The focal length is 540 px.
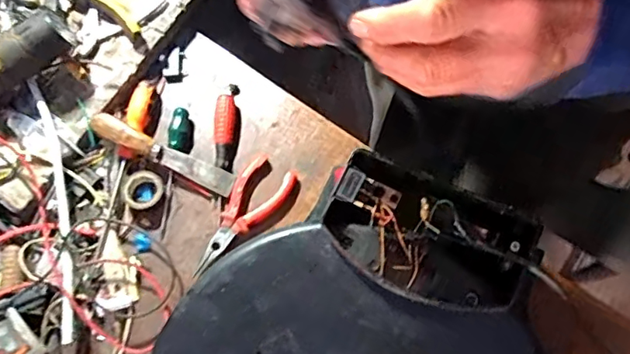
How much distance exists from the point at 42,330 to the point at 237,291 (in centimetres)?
23.9

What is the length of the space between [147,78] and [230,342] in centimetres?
31.9

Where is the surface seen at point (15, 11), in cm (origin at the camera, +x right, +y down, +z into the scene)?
(-33.7, -18.6, 60.2)

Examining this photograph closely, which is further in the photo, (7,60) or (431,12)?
(7,60)

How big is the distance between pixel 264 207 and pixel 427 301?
0.21 metres

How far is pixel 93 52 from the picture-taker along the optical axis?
59.2 centimetres

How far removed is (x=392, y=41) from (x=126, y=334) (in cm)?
41.8

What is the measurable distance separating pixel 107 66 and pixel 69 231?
185mm

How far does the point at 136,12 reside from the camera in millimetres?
594

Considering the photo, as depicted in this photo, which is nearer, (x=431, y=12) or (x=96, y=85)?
(x=431, y=12)

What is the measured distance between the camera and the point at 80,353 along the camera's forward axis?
53.4 cm

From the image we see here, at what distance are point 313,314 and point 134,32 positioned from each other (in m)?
0.37

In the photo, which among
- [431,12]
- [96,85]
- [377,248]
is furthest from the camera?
[96,85]

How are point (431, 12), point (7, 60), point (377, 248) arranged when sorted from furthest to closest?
point (7, 60) > point (377, 248) > point (431, 12)

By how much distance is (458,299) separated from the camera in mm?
426

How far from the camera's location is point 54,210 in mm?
559

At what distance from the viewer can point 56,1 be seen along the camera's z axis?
599 millimetres

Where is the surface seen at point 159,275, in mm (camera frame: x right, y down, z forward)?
(-162, 103, 559)

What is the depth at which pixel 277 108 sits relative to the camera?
1.972 ft

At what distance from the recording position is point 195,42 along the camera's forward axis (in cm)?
62.7

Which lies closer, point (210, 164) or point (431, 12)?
point (431, 12)

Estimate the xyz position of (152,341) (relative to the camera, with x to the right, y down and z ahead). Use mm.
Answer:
(-166, 168, 548)

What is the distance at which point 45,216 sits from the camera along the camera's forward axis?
0.56 metres
